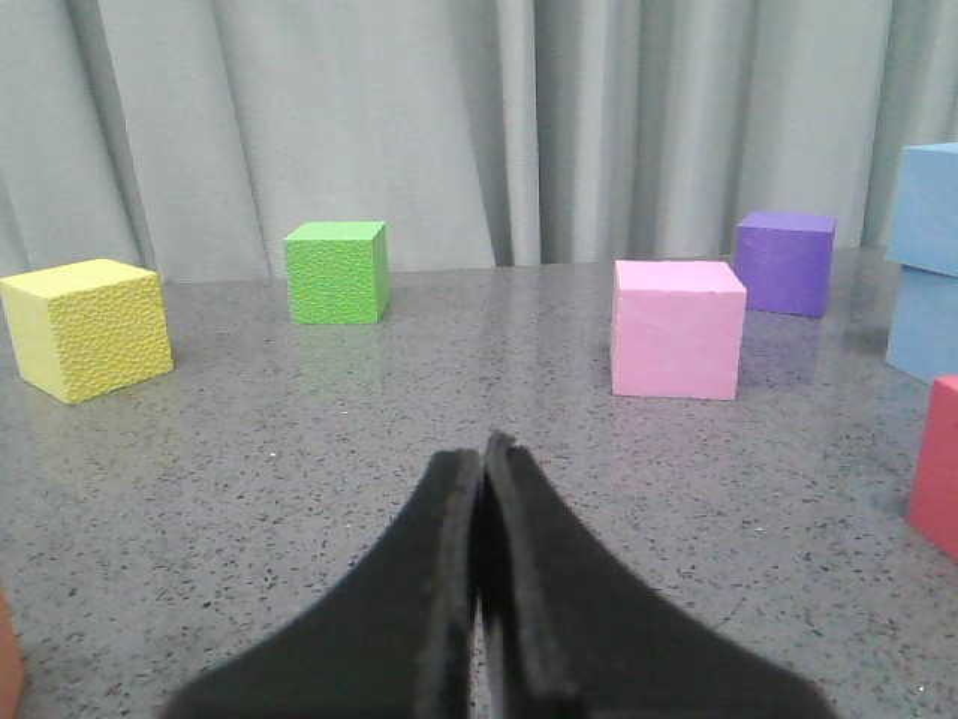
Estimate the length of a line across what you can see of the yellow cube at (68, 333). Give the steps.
Physical size ~ 8.5 cm
Edge pixels: (12, 345), (165, 315)
Size in the image = sqrt((165 - 12)**2 + (345 - 315)**2) = 156 px
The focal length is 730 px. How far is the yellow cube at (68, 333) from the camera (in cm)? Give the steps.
Distance from the camera = focal length * physical size / size in the image = 730 * 8.5 / 156 = 39.8 cm
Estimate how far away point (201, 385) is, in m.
0.416
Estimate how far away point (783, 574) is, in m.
0.253
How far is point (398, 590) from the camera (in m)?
0.076
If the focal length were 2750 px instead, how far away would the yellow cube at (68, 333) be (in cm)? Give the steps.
Distance from the camera = focal length * physical size / size in the image = 2750 * 8.5 / 156 = 149.8 cm
